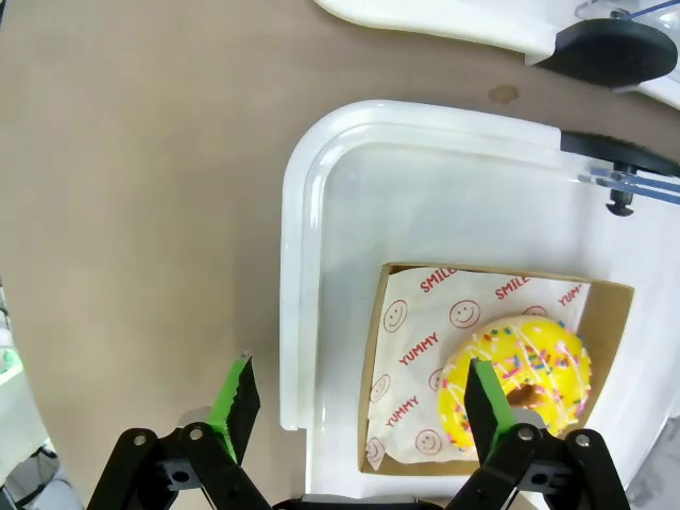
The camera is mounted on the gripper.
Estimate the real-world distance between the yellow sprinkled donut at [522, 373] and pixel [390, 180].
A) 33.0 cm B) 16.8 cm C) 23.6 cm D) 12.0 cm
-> D
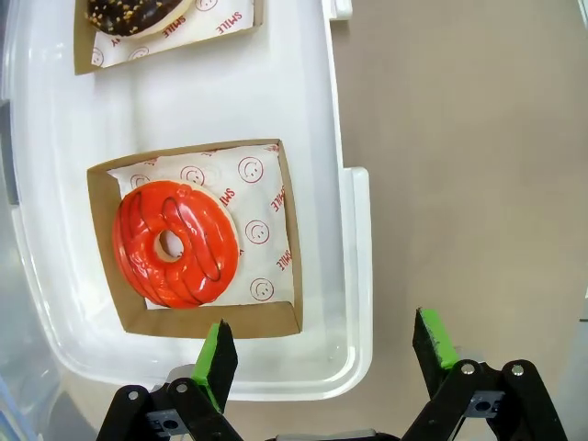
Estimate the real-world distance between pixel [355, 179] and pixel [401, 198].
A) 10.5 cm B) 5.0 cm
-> B
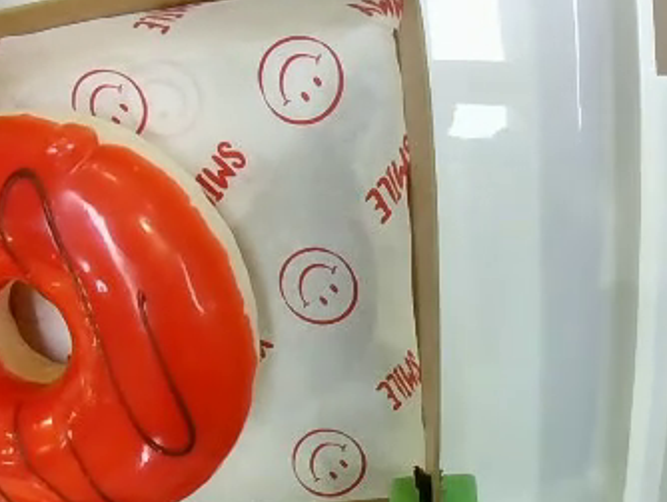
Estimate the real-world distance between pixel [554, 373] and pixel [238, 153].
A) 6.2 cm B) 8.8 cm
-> B
